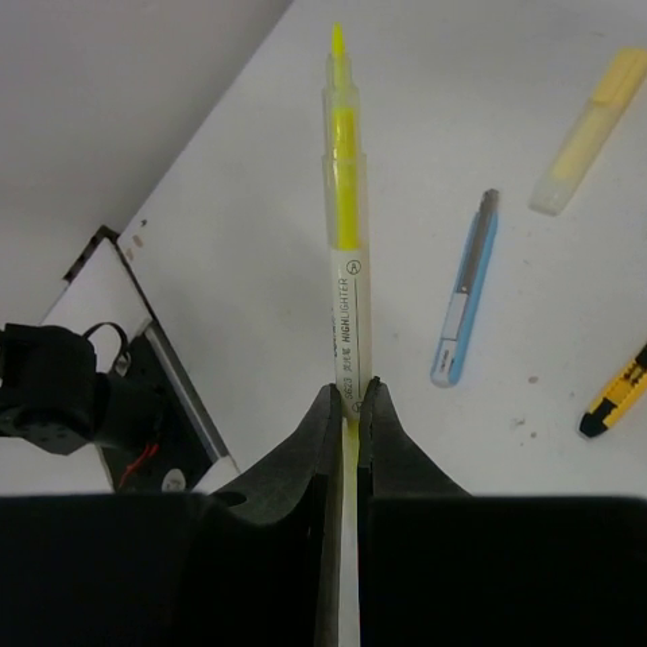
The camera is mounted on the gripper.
Edge to edge, the yellow highlighter at (619,86) spans 0.022 m.
End to end, the yellow highlighter at (619,86) spans about 0.119 m.
